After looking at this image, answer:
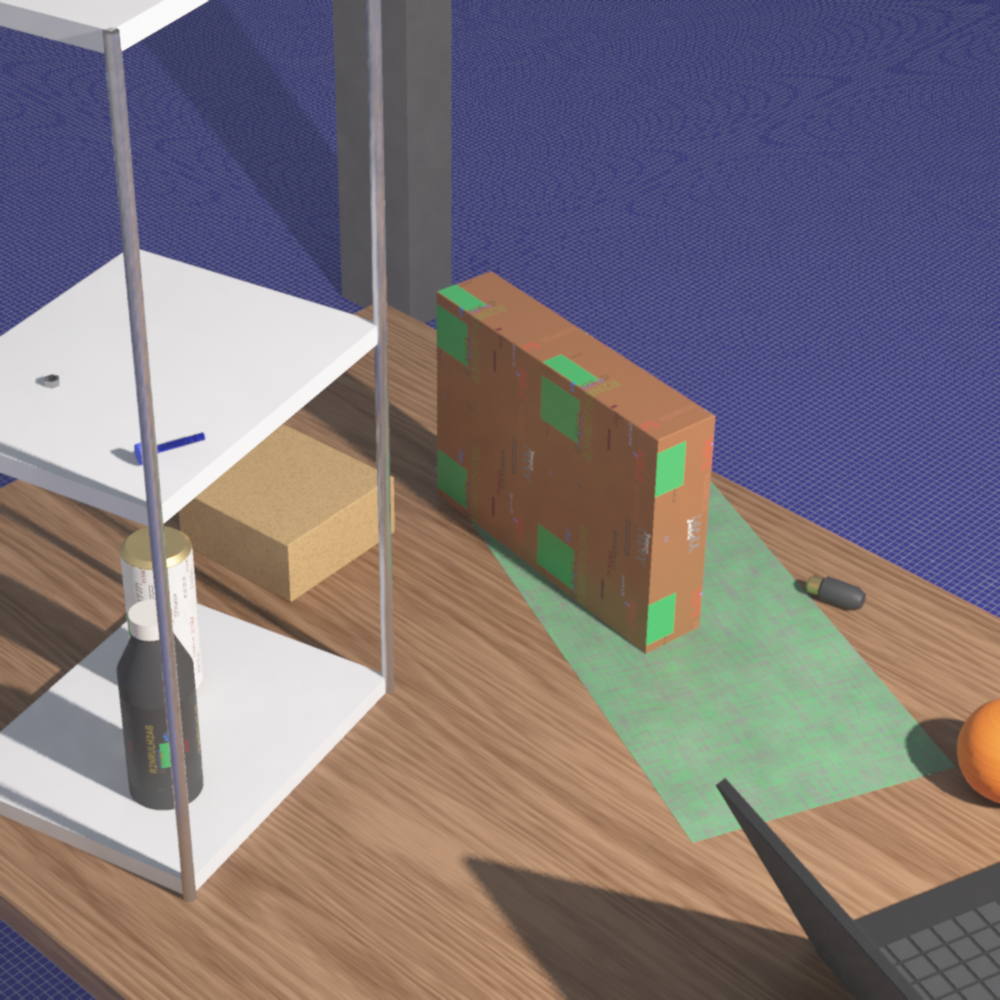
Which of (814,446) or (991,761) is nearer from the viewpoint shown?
(991,761)

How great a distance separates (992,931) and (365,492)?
2.112 ft

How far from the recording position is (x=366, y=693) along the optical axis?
180.0 cm

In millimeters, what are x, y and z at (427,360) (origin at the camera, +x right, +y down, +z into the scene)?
(-69, -134, 2231)

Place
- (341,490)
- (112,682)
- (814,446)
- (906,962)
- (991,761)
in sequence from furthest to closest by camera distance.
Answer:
(814,446) → (341,490) → (112,682) → (991,761) → (906,962)

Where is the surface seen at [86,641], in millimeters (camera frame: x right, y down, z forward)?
(-332, 114, 1872)

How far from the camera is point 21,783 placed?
5.614 feet

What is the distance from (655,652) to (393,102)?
1.825 meters

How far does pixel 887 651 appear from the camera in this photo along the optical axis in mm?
1872

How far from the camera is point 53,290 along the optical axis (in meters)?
3.827

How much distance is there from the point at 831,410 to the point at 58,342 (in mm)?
2106

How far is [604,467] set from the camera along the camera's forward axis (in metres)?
1.819

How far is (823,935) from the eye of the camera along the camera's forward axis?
1490 mm

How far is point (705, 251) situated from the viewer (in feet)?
12.990

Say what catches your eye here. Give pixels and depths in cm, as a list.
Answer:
- bottle (151,714): 163.7 cm
- bolt (170,445): 149.1 cm

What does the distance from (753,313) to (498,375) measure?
1.949 meters

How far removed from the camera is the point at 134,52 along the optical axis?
459.9 centimetres

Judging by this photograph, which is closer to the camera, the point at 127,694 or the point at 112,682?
the point at 127,694
